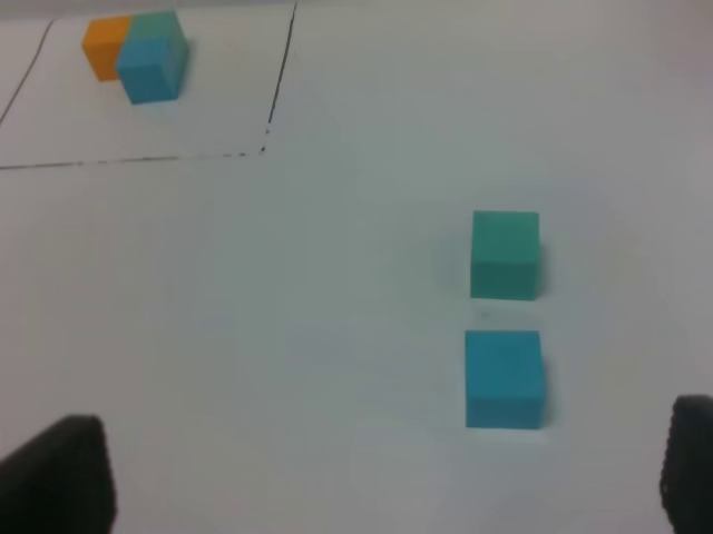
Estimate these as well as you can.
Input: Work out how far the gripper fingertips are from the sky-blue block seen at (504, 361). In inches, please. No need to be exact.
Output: 10 in
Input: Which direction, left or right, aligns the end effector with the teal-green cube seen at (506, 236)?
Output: right
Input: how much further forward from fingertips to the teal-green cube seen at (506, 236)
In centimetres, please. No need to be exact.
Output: 28 cm
